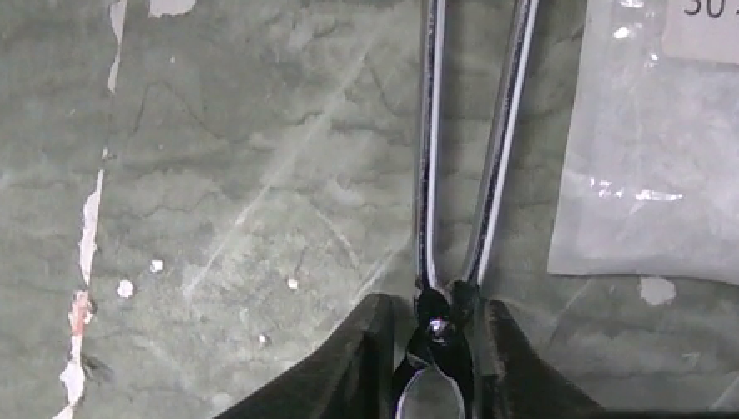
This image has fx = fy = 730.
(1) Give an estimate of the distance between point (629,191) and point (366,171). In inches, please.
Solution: approximately 2.0 inches
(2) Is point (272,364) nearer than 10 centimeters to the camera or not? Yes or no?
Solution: no
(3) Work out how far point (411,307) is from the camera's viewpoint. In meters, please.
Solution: approximately 0.152 meters
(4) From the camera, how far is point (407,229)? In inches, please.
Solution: approximately 5.8 inches
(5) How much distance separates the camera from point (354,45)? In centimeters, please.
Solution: approximately 14.2 centimeters
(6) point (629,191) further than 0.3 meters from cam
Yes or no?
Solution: no
